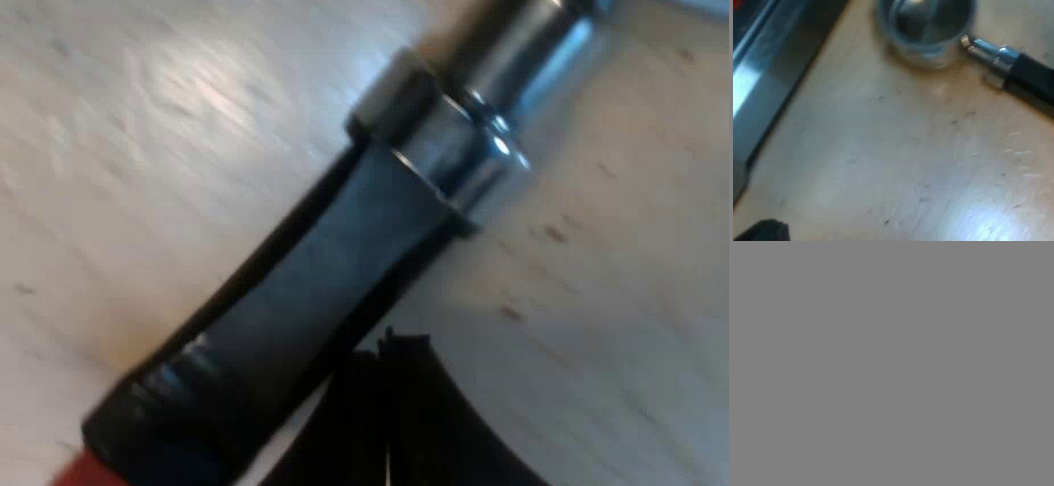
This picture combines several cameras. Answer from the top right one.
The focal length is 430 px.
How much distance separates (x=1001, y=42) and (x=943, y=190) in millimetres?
109

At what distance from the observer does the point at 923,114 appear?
0.279 meters

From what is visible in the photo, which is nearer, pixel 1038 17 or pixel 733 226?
pixel 733 226

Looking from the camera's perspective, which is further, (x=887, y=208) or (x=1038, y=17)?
(x=1038, y=17)

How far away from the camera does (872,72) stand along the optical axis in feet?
0.949

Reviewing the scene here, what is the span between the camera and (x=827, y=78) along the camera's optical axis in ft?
0.948

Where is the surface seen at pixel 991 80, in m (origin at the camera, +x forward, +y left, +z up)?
(0.277, -0.063, 0.026)

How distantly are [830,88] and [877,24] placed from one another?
0.179 feet

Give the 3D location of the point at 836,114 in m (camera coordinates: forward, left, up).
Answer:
(0.281, 0.036, 0.004)

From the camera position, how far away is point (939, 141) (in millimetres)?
273

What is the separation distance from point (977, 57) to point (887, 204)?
0.108 m

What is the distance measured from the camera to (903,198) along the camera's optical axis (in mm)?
263

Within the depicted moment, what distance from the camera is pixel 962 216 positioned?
0.846 feet

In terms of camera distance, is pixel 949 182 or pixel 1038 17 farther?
pixel 1038 17

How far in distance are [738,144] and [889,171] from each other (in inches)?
3.42

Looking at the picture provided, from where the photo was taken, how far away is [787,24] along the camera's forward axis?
0.243 m

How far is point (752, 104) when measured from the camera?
0.236m

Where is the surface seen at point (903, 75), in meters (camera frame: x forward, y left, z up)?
(0.288, -0.006, 0.029)

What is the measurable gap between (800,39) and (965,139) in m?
0.114

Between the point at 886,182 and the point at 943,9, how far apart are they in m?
0.116

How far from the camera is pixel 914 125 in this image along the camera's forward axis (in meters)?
0.277
